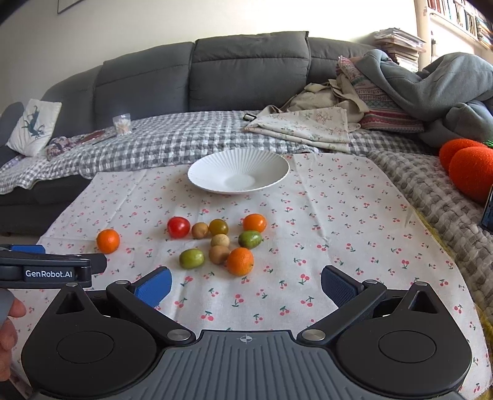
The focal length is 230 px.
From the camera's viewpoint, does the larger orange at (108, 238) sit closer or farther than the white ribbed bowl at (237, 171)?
Closer

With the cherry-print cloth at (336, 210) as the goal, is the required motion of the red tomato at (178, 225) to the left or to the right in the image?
Right

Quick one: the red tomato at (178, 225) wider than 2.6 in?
No

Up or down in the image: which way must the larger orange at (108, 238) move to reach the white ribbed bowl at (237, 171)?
Up

